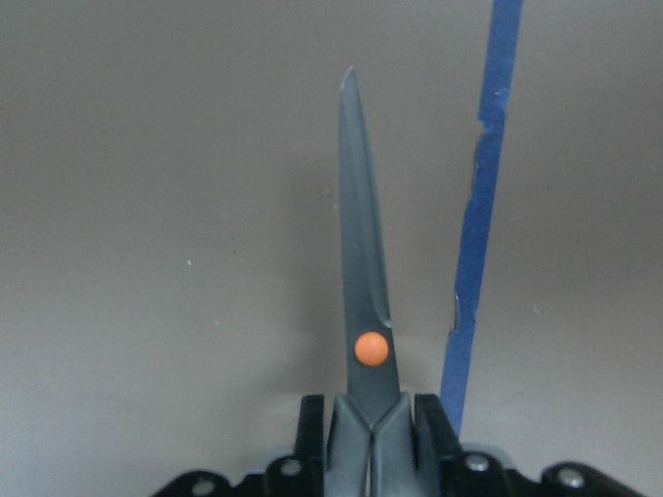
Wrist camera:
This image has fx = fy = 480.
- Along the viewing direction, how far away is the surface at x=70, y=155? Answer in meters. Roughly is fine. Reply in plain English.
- The depth of the surface at x=70, y=155 is 0.18 meters.
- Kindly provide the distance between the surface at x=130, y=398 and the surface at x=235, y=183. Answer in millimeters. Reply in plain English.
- The estimated distance from the surface at x=235, y=183 to the surface at x=130, y=398 is 97 millimeters.
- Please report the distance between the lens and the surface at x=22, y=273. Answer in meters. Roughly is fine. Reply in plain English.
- From the viewpoint of this photo, the surface at x=22, y=273 is 0.19 meters away.
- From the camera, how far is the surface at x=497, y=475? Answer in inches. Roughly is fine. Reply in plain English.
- The camera is separated from the surface at x=497, y=475 by 4 inches.
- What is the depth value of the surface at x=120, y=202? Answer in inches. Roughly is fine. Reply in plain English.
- The estimated depth of the surface at x=120, y=202 from the camera is 7 inches.
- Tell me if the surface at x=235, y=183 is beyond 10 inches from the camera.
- no
